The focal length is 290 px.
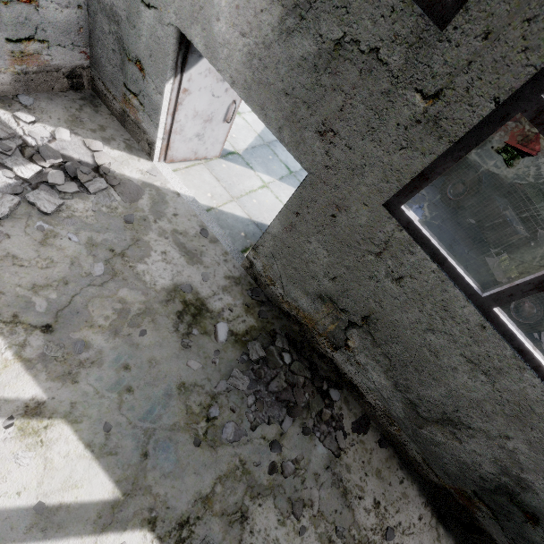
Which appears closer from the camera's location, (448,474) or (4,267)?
(4,267)

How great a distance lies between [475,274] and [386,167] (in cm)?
821

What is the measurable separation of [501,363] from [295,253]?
2.58 metres

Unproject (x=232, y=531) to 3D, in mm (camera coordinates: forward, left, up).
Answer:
(3257, 445, -2941)

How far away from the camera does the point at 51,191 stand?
4.09 meters

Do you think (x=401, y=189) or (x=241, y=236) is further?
(x=241, y=236)

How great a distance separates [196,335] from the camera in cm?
407

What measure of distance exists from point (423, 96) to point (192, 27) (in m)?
2.72

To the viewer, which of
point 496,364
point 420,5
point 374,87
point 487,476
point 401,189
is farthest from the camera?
point 487,476

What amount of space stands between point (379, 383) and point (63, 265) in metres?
4.61

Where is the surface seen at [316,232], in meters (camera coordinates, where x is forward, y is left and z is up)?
(3.56, -0.56, 0.50)

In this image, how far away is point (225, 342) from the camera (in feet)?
13.8

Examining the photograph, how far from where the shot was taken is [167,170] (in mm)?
5190

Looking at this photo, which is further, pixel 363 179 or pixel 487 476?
pixel 487 476

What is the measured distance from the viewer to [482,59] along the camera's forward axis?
1.93 metres

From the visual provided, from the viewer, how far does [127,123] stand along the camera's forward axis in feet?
16.6

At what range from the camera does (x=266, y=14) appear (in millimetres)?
2700

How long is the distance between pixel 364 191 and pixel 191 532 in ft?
13.3

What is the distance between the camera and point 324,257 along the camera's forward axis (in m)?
3.67

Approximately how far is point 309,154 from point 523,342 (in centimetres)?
282

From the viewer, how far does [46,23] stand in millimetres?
4093

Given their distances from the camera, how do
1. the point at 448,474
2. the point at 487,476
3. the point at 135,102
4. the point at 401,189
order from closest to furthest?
the point at 401,189 → the point at 487,476 → the point at 448,474 → the point at 135,102

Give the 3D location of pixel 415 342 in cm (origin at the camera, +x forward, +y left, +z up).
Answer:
(341, -173, -84)
